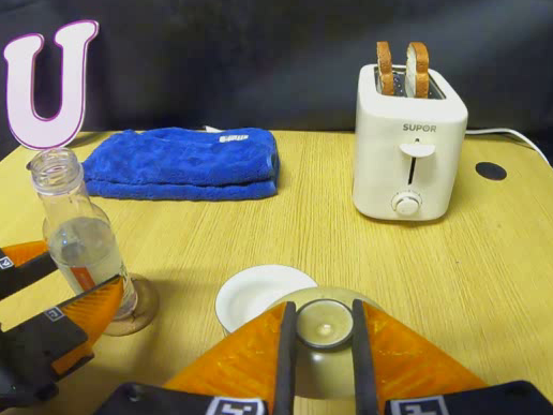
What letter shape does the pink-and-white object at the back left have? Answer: The letter U
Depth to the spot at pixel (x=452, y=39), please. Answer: about 447 mm
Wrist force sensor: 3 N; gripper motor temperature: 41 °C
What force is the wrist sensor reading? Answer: 3 N
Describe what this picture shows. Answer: Gripper fingers with orange pads reach over a wooden table holding a white toaster with bread, a folded blue towel, a clear container of liquid and a white dish.
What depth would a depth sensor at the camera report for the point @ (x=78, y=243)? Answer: about 231 mm
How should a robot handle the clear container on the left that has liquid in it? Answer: Grip it gently but firmly and keep it upright so the liquid doesn't spill.
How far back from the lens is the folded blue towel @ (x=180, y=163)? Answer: about 521 mm
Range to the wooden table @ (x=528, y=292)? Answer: about 283 mm
